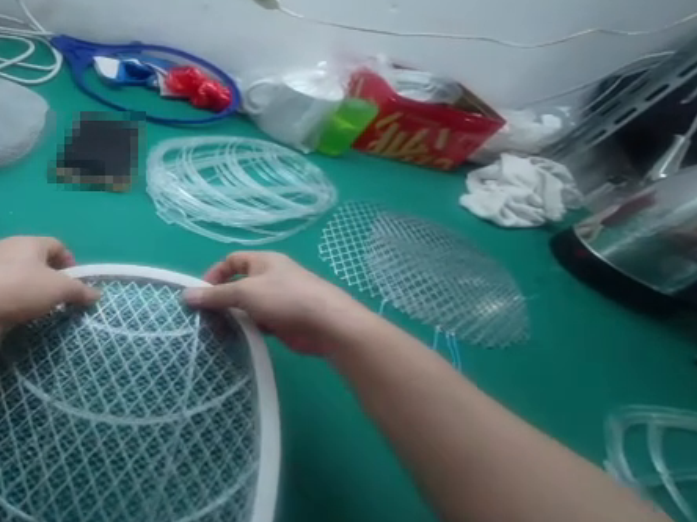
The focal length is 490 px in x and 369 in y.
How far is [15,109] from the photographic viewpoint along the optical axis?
409mm

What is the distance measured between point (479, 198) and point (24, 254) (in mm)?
653

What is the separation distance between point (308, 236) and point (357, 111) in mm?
266

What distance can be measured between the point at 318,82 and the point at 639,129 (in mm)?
701

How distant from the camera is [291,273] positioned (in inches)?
12.36

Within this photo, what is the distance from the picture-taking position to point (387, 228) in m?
0.61

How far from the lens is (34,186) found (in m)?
0.38

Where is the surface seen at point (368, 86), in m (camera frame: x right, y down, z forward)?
(0.040, -0.349, 0.748)

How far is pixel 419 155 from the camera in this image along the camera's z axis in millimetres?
802

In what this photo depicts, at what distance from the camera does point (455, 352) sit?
20.03 inches

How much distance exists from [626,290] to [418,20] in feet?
1.67

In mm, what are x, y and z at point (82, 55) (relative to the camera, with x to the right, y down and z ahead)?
(-354, -374, 564)

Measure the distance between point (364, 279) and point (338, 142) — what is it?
0.932 feet

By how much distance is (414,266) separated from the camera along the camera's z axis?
57.2 centimetres

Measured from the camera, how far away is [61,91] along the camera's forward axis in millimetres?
489

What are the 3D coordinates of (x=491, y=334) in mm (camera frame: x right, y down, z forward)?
(119, 81, 550)

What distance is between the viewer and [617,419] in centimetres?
52.6

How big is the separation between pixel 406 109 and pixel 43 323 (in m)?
0.59
